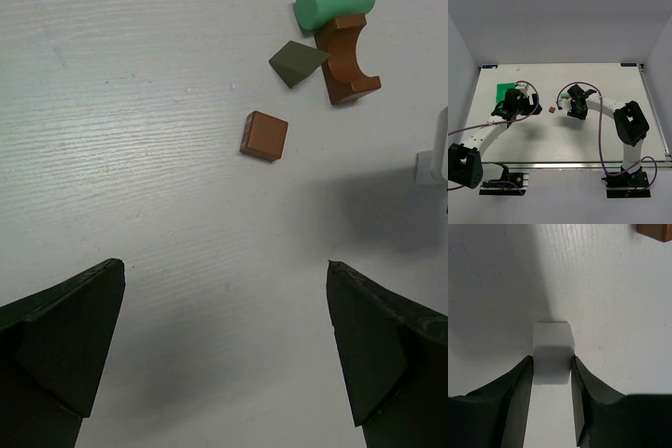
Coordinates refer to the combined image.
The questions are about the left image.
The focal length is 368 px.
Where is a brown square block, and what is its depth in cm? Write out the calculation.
Pixel: (264, 135)
Endpoints: (258, 159), (269, 115)
Span in the image = sqrt((269 - 258)^2 + (159 - 115)^2) = 45 px
Real span: about 3.4 cm
Distance from the camera = focal length * real span / span in the image = 368 * 3.4 / 45 = 27.8 cm
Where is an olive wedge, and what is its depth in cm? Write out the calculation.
Pixel: (298, 64)
Endpoints: (280, 76), (312, 46)
Span in the image = sqrt((312 - 280)^2 + (76 - 46)^2) = 44 px
Real span: about 3.3 cm
Distance from the camera = focal length * real span / span in the image = 368 * 3.3 / 44 = 27.6 cm
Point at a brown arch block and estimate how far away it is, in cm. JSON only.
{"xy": [348, 58], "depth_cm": 29.9}
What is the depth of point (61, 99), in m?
0.24
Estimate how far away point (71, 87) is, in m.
0.24
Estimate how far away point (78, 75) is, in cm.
24.3
